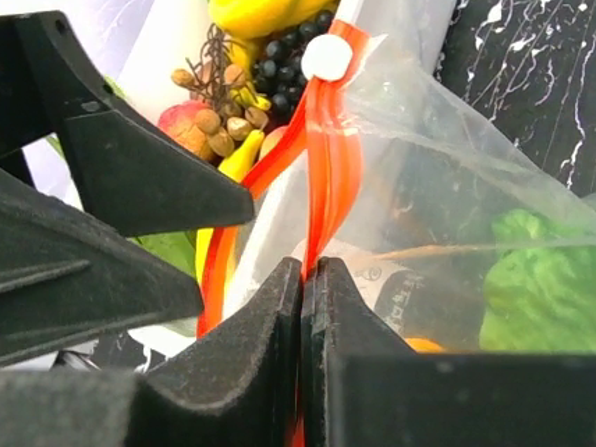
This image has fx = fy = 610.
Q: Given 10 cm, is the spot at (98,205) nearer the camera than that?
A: No.
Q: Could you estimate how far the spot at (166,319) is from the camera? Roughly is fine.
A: 19 cm.
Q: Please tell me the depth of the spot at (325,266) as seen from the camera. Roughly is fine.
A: 14 cm.
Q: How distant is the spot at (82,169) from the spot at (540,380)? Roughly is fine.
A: 25 cm.
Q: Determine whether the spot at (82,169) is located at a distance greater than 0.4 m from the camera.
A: No.
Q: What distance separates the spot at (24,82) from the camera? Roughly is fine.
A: 24 cm.
